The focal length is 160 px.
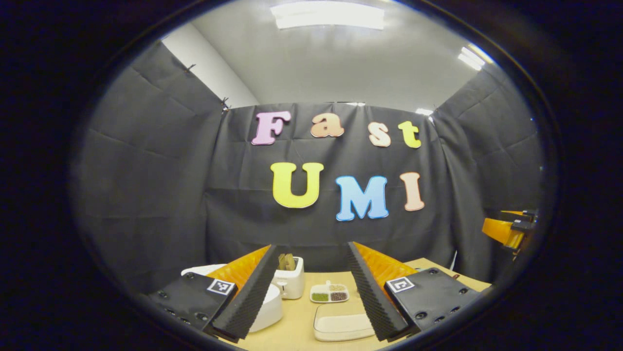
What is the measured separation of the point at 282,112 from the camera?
2.927ft

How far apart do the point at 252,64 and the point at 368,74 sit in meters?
1.817

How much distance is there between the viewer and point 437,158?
806 mm

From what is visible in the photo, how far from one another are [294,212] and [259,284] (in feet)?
2.219

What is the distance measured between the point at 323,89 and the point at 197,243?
284.3cm

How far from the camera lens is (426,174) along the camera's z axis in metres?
0.799

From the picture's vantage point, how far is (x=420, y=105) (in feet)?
6.901

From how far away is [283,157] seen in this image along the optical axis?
2.727 feet

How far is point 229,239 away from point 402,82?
9.888ft

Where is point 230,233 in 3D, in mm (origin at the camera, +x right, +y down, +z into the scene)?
(-436, 340, 697)

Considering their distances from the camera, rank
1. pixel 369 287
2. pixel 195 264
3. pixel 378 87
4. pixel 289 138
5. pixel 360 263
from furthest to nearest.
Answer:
pixel 378 87 → pixel 289 138 → pixel 195 264 → pixel 360 263 → pixel 369 287

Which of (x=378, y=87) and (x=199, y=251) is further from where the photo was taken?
(x=378, y=87)

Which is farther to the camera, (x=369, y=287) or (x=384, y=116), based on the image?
(x=384, y=116)

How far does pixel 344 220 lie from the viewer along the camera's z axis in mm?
733

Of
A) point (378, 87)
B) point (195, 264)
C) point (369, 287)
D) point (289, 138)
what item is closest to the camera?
point (369, 287)

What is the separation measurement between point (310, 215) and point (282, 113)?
703 mm

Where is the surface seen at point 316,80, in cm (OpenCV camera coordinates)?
(7.2, -179.9, 208.0)

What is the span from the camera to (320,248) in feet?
2.299

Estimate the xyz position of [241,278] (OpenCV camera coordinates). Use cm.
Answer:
(-4.8, 7.8, 7.7)

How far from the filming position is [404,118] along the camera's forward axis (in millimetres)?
908

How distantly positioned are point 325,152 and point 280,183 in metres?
0.301

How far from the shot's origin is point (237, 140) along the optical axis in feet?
2.815

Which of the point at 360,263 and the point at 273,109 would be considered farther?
the point at 273,109
